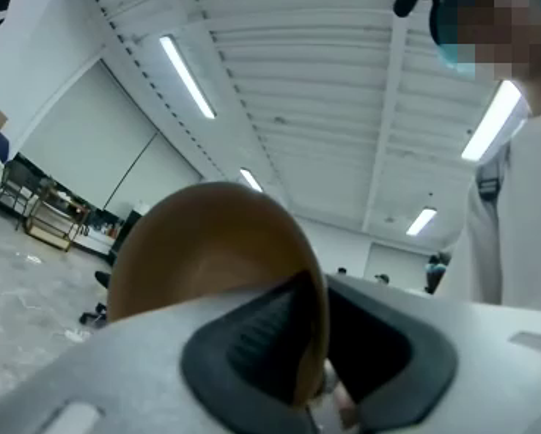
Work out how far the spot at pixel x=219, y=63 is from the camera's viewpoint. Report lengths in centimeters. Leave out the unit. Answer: 223.0
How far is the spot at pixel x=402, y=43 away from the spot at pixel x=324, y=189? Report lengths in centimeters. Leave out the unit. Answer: 332.0
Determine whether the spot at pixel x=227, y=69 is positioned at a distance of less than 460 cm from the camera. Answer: Yes
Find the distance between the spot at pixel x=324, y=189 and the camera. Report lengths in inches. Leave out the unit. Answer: 171.2
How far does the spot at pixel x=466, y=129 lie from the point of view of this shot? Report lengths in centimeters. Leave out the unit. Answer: 164.5
